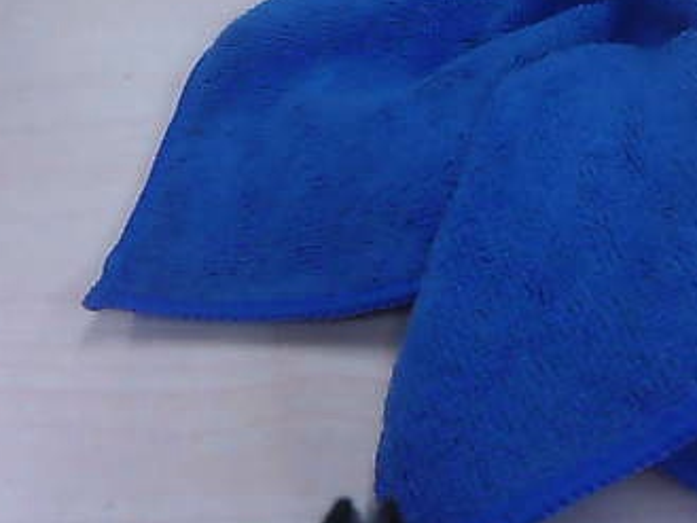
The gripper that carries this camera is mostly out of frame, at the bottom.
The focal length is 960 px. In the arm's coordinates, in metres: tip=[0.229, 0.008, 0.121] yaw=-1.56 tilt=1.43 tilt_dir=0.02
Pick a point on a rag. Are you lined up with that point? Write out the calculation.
Rag: at (547, 206)
Going straight down, the gripper lands: below the picture
Gap right in the picture ~ 0.024 m
Gap up in the picture ~ 0.098 m
Picture right, in the arm's axes = (cos(yaw), sin(yaw)) = (cos(-1.56), sin(-1.56)) = (0.011, -1.000)
Picture up, in the arm's axes = (-sin(yaw), cos(yaw)) = (1.000, 0.011)
Move = gap right * picture right + gap up * picture up = 0.024 * (0.011, -1.000) + 0.098 * (1.000, 0.011) = (0.098, -0.023) m
Target = tip + move = (0.229, 0.008) + (0.098, -0.023) = (0.327, -0.015) m
Distance to move = sqrt(0.098**2 + (-0.023)**2) = 0.101 m
Lined up (within 0.02 m)? 0.101 >= 0.02, so no
